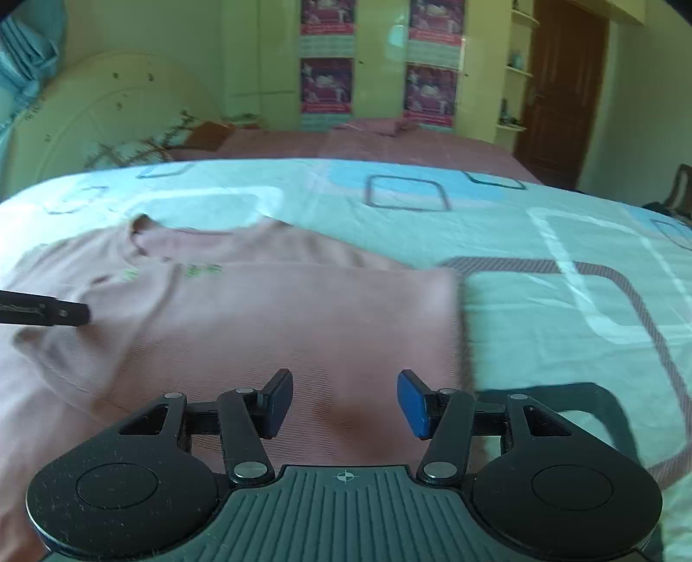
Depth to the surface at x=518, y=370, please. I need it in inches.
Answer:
The camera is 7.8 in from the surface at x=518, y=370.
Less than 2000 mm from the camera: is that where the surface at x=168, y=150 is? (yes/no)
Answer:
yes
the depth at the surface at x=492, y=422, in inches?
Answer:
It's roughly 3.3 in from the lens.
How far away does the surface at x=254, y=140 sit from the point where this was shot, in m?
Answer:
Close to 1.624 m.
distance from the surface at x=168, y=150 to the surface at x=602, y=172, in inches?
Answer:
Straight line: 135.9 in.
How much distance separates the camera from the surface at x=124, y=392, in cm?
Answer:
Maybe 16.0 cm.
